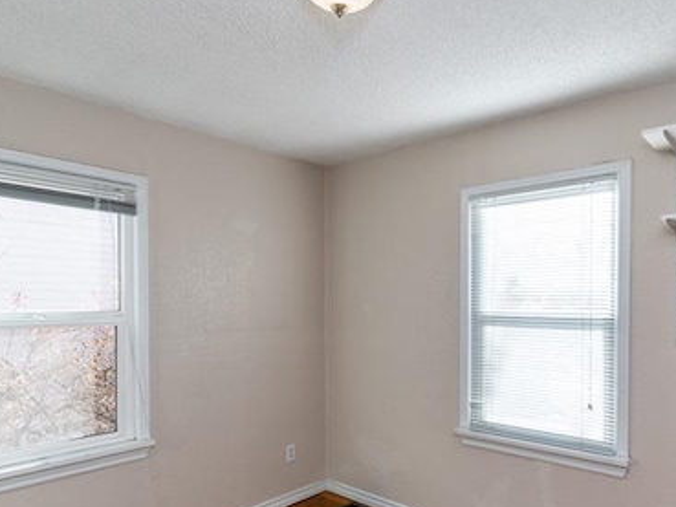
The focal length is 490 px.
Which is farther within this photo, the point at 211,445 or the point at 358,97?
the point at 211,445

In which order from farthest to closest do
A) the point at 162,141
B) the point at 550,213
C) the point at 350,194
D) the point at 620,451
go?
the point at 350,194, the point at 162,141, the point at 550,213, the point at 620,451

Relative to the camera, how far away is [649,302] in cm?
205

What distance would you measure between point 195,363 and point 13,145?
1359mm

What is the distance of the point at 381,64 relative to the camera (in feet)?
7.07

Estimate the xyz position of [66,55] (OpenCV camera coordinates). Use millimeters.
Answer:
(-1052, -777, 2319)

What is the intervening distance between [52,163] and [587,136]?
2568 millimetres

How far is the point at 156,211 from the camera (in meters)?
2.98

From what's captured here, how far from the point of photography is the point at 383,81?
7.56 feet

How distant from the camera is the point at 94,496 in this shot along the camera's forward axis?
2.64 m

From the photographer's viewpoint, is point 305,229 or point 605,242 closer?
point 605,242

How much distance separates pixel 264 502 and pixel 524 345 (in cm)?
202

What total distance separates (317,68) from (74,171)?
1334 mm

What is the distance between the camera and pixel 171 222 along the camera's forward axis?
303 centimetres

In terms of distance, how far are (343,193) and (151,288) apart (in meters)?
1.43

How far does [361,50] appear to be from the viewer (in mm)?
2055

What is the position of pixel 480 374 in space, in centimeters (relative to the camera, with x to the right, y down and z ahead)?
(84, 71, 271)

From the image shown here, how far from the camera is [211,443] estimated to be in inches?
121

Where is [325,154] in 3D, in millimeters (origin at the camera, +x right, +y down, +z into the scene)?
(-49, -656, 3505)

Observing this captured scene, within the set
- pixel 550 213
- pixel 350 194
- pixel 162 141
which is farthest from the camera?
pixel 350 194

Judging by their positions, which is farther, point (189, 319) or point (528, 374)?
point (189, 319)

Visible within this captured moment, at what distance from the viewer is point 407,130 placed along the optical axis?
9.65ft

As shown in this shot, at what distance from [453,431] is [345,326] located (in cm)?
113
